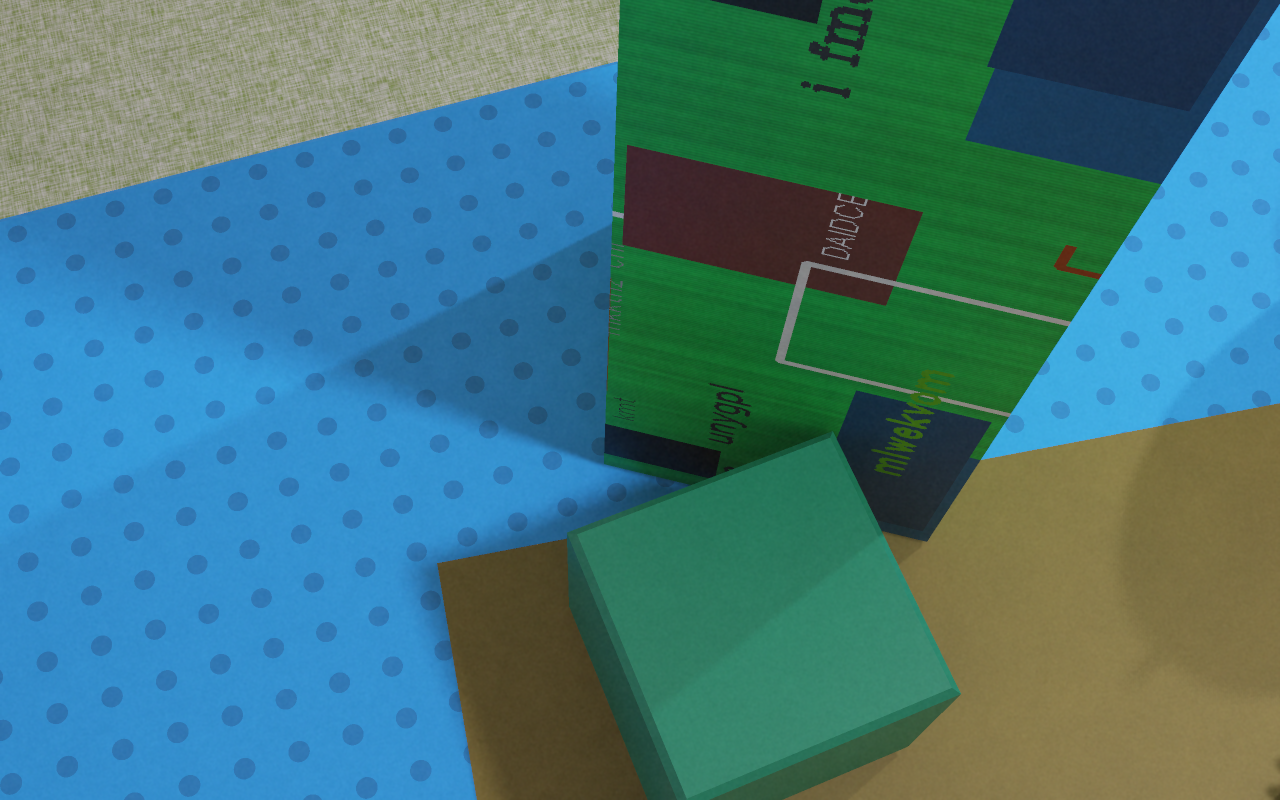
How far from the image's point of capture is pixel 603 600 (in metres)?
0.279

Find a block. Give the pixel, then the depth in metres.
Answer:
(755, 631), 0.278 metres

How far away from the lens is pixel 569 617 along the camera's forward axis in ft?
1.086

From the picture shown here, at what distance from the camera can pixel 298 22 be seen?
1239mm

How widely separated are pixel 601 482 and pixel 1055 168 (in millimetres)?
159

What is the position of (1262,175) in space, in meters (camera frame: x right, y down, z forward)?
(0.146, -0.053, 0.378)

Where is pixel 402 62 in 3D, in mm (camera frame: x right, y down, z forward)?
(-181, -258, 1229)

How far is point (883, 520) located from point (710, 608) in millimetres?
68

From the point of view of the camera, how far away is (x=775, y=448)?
31.2cm

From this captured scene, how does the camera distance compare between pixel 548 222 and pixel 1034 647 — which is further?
pixel 548 222

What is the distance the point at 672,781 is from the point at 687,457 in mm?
79

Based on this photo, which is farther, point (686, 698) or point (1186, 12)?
point (686, 698)

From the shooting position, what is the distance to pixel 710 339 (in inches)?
10.80

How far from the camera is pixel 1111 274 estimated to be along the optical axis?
0.366m

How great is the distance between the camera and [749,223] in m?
0.235

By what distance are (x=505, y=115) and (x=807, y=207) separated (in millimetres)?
164

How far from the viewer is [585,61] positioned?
4.050 ft
